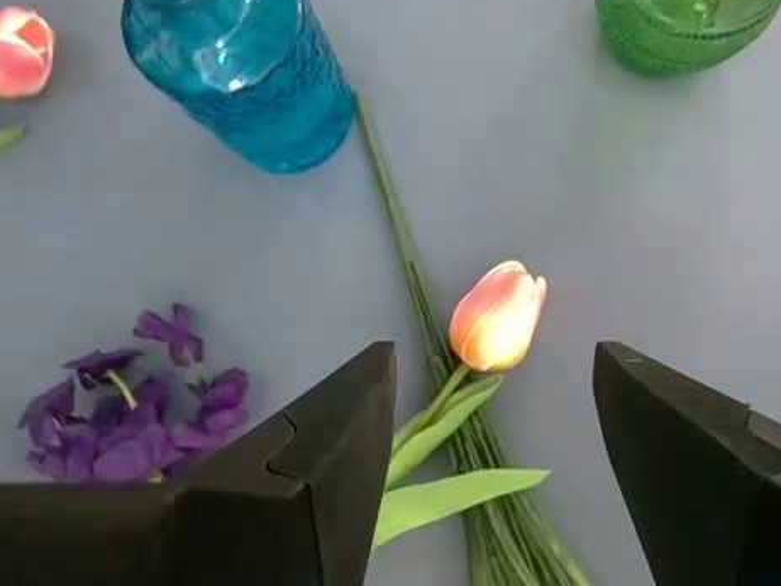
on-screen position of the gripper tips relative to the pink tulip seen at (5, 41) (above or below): below
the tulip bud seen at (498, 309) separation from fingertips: 11.0 centimetres
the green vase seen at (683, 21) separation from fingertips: 16.3 centimetres
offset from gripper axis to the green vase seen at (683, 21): right by 7.3 centimetres and up by 7.3 centimetres
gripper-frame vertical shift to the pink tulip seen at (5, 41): up by 6.8 centimetres
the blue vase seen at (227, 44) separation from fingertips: 13.9 centimetres
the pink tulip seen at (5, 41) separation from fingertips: 26.3 centimetres
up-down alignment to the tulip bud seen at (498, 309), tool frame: down by 3.3 centimetres
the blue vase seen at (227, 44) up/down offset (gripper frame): up by 6.4 centimetres
